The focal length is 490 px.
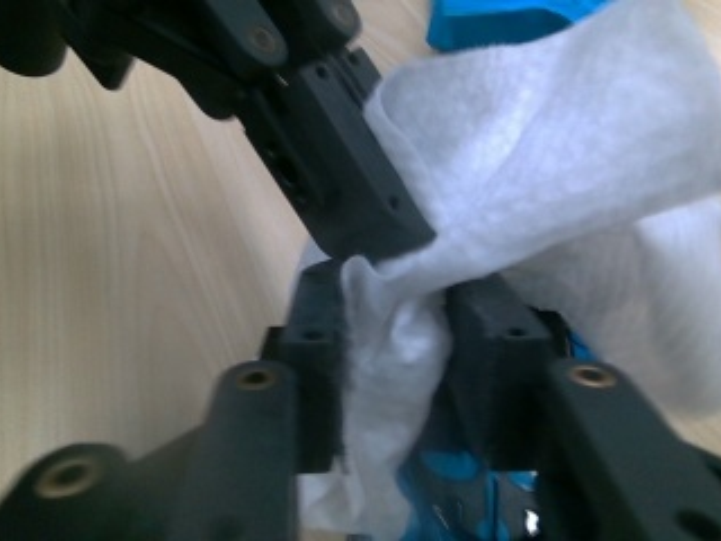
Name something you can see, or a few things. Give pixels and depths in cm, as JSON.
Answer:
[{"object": "wipe", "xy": [555, 170], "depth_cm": 7.9}]

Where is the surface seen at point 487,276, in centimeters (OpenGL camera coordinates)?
(2.3, -0.1, -8.8)

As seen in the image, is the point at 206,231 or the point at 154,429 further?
the point at 206,231

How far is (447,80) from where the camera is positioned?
102 millimetres

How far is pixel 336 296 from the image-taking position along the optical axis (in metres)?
0.085

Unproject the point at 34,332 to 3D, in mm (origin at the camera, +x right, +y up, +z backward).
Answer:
(-121, -23, -179)

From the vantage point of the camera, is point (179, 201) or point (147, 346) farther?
point (179, 201)

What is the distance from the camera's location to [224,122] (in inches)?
9.93

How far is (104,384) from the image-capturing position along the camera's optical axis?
16.5cm

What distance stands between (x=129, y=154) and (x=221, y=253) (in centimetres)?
8.9

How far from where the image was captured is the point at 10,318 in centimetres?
18.4

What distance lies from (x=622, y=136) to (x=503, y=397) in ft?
0.142

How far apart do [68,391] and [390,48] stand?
24.2 centimetres

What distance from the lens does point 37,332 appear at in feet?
0.588

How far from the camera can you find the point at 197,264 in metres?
0.195

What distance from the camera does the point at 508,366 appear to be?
0.232 feet

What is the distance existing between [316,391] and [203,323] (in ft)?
0.390

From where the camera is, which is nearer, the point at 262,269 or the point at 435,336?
the point at 435,336
